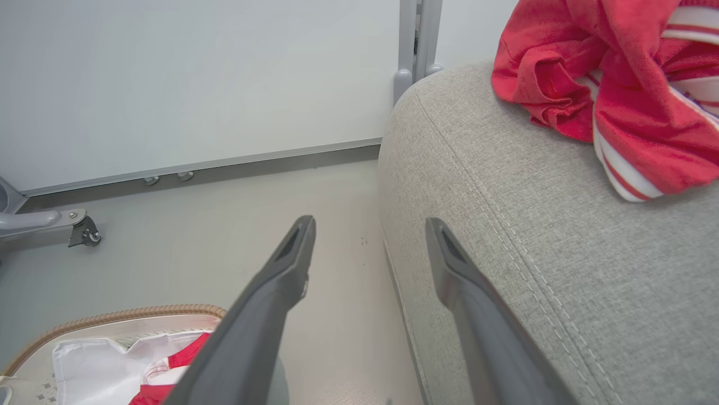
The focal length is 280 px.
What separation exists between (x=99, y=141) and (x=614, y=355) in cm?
88.7

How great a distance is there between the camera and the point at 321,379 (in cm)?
41.8

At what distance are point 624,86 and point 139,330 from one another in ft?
1.820

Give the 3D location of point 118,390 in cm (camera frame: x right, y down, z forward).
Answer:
(-33.8, 23.7, 36.0)

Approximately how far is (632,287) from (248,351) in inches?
6.77

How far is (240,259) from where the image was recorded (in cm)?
57.1

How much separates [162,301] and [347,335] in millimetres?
362

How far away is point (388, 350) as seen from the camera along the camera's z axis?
442mm

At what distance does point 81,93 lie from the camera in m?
0.519

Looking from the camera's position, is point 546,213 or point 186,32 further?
point 186,32

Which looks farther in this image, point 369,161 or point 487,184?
point 369,161

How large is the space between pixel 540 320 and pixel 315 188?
2.025ft

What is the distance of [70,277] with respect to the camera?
55.5 cm

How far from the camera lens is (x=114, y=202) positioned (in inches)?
27.75

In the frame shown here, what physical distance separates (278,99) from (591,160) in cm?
57.5

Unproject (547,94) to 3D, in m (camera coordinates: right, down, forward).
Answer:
(0.136, -0.092, 0.195)

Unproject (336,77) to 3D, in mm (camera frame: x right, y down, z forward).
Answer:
(-50, -303, 577)

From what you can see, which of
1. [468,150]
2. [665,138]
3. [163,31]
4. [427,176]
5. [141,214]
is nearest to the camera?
[665,138]

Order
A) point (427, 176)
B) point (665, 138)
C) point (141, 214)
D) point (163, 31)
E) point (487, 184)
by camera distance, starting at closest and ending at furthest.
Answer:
point (665, 138) < point (487, 184) < point (427, 176) < point (163, 31) < point (141, 214)

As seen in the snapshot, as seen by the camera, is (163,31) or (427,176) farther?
(163,31)

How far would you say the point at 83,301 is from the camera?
51.7 centimetres

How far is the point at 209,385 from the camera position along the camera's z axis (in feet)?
0.178

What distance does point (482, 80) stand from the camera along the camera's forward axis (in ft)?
0.894
